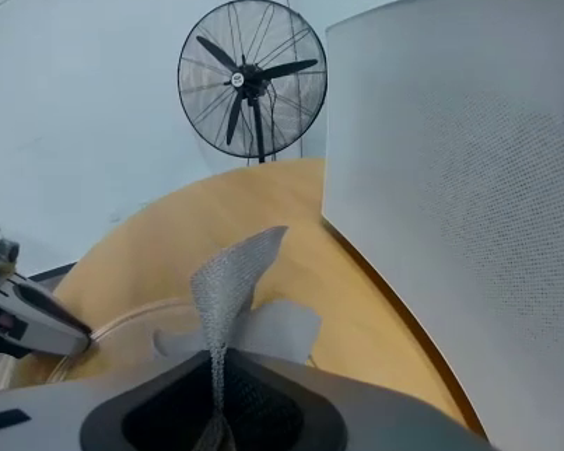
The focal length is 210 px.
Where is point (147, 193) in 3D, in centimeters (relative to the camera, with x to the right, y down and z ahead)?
(-90.2, -23.9, 125.0)

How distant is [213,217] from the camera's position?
1.227 feet

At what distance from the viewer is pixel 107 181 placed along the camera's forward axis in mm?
1072

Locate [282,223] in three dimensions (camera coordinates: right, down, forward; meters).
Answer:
(0.000, -0.004, 0.355)

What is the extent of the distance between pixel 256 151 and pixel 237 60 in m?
0.480

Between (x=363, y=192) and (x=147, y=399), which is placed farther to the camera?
(x=363, y=192)

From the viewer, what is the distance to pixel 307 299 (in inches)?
8.76

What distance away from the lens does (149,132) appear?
109.6 centimetres

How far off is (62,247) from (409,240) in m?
1.935

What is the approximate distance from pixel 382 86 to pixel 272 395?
225 mm

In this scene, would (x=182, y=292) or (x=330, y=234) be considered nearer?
(x=182, y=292)

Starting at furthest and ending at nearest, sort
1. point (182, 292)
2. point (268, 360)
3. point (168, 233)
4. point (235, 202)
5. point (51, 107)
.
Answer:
1. point (51, 107)
2. point (235, 202)
3. point (168, 233)
4. point (182, 292)
5. point (268, 360)

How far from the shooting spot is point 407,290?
190 mm

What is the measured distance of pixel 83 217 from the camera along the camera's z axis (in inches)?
41.80

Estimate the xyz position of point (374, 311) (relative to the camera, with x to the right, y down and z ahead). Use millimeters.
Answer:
(99, 85, 211)

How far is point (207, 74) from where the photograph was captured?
3.035 feet

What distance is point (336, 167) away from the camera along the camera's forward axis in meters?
0.268

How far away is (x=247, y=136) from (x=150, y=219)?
886mm

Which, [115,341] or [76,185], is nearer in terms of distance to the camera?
[115,341]

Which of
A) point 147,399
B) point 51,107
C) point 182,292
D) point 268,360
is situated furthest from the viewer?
point 51,107

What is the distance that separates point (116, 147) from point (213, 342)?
1.464 meters

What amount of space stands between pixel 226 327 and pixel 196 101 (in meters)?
1.235

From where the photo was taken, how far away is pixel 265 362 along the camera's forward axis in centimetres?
8.4
